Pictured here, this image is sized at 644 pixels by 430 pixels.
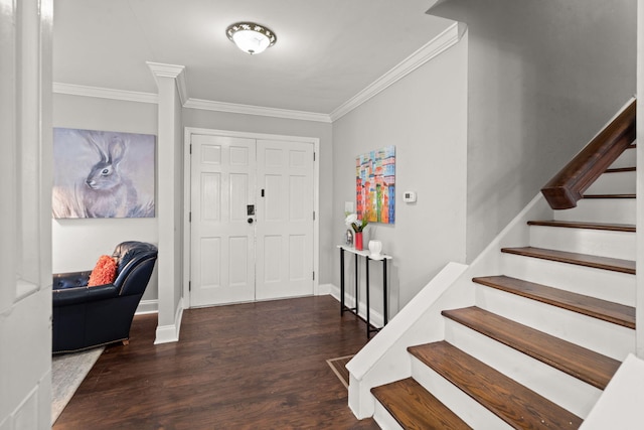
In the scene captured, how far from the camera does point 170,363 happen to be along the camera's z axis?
2.49 metres

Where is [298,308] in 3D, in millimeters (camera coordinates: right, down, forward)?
(-276, 1090, 3746)

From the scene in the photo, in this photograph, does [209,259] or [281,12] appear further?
[209,259]

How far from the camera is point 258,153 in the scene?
4.00 metres

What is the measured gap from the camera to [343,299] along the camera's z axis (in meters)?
3.54

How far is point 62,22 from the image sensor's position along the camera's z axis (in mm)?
2162

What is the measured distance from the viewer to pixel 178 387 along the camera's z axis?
2162 mm

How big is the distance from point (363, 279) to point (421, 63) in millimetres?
2209

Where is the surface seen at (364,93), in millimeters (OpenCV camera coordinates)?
(452, -1286, 3395)

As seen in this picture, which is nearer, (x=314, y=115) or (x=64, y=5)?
(x=64, y=5)

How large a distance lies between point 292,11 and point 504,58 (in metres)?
1.46

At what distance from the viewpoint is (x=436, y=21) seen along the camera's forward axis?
215 centimetres

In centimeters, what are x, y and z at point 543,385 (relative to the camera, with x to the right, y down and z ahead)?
(97, 75, 141)

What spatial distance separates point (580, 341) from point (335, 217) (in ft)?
9.81

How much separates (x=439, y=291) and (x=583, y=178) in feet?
3.48

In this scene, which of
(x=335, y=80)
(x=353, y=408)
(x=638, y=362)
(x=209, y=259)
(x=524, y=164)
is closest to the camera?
(x=638, y=362)

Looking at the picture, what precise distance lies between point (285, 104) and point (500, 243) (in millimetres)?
2793

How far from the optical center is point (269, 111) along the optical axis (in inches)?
158

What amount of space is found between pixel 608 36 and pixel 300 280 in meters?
3.77

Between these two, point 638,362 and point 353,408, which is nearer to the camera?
point 638,362

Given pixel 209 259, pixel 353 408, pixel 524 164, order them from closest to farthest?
pixel 353 408 < pixel 524 164 < pixel 209 259

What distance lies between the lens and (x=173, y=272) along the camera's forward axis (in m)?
2.93

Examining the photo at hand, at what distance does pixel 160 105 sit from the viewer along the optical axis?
9.32 ft
